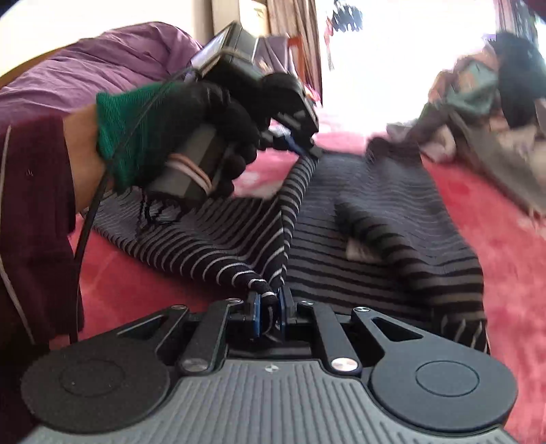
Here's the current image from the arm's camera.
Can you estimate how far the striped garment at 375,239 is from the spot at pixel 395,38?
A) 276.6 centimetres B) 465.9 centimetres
A
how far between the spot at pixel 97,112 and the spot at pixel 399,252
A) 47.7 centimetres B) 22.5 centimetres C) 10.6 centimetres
B
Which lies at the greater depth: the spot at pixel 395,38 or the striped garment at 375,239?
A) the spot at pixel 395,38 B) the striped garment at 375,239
A
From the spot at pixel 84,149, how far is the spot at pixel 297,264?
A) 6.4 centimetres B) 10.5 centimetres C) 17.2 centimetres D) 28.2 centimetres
C
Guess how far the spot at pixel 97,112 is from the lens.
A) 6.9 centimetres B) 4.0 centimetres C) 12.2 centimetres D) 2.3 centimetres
C
